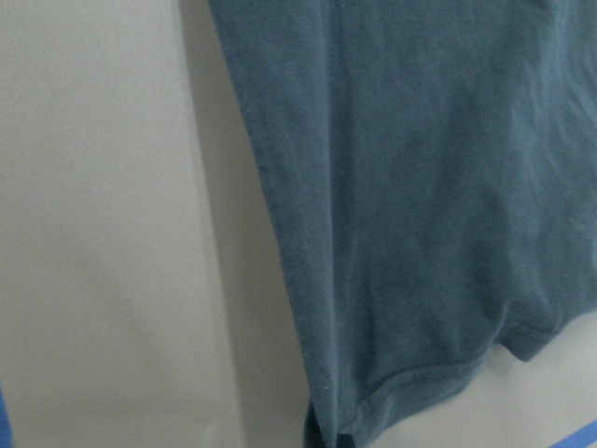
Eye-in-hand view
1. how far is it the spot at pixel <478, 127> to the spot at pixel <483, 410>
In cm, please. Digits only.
13.3
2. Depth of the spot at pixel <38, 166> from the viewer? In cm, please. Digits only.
15.4
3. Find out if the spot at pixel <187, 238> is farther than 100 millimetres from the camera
yes
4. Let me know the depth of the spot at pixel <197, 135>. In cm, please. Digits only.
17.3
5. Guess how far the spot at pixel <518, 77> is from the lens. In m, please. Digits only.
0.213
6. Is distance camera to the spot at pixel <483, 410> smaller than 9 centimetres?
no
